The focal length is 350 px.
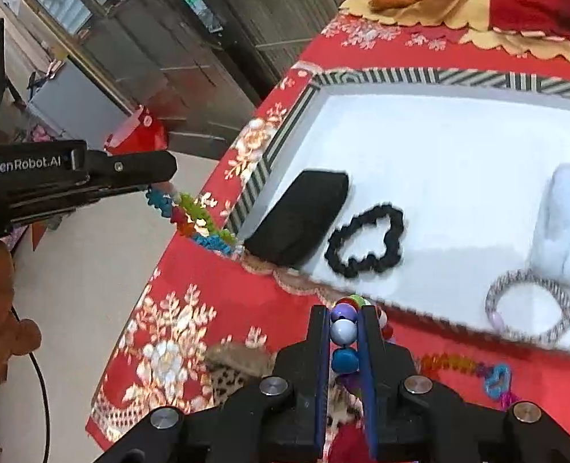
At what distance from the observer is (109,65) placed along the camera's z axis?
6.508 ft

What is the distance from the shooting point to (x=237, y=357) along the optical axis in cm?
26.7

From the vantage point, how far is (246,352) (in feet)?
0.882

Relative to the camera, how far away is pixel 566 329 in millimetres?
167

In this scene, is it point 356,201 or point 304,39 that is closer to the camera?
point 356,201

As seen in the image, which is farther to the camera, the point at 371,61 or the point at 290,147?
the point at 371,61

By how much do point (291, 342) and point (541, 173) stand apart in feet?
0.815

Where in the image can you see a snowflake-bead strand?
(189,222)

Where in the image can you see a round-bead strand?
[345,339]

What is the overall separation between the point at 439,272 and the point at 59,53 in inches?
110.11

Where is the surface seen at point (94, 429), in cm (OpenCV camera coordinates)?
(-25.4, 25.0, 35.2)

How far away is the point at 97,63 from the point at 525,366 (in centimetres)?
275.1

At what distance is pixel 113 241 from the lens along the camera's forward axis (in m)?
2.206

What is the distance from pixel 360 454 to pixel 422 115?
301 mm

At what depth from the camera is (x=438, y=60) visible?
0.346 m

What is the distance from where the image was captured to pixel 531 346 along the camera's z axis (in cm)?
16.2

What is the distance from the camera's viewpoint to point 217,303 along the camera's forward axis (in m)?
0.340

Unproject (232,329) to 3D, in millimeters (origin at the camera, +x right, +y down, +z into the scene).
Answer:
(-50, 90, 317)

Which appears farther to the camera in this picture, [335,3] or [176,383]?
[335,3]
